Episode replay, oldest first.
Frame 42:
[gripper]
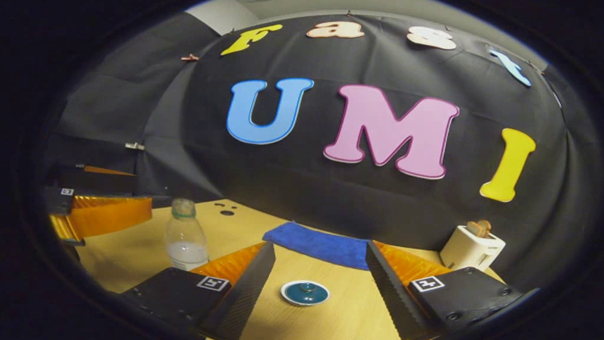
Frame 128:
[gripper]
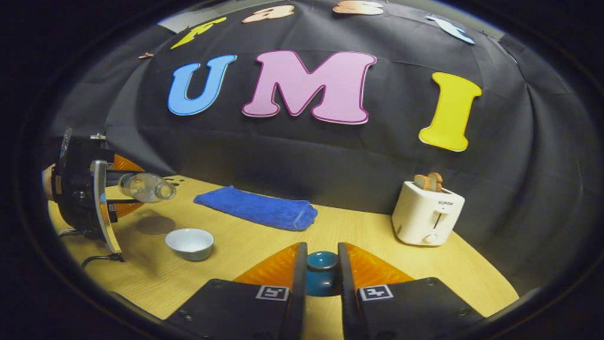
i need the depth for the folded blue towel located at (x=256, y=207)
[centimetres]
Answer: 45.8cm.
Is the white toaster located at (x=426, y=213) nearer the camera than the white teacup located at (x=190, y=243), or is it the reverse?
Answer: The white teacup.
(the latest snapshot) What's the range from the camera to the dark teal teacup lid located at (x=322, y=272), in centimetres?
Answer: 10.4cm.
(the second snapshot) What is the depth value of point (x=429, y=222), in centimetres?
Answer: 29.3cm.
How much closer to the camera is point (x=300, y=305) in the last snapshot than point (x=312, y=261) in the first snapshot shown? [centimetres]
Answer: 35.3cm.
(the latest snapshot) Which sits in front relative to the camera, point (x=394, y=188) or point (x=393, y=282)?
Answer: Point (x=393, y=282).
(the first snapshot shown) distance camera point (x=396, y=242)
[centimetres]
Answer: 47.9cm.
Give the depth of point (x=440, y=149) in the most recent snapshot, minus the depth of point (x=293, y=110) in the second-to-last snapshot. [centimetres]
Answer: -14.2cm.
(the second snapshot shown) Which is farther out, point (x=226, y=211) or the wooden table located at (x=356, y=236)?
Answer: Point (x=226, y=211).
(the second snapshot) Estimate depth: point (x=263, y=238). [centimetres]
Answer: 32.7cm.
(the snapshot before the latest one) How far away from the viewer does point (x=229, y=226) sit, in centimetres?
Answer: 53.2cm.
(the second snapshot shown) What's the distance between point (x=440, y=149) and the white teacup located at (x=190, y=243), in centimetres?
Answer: 66.1cm.
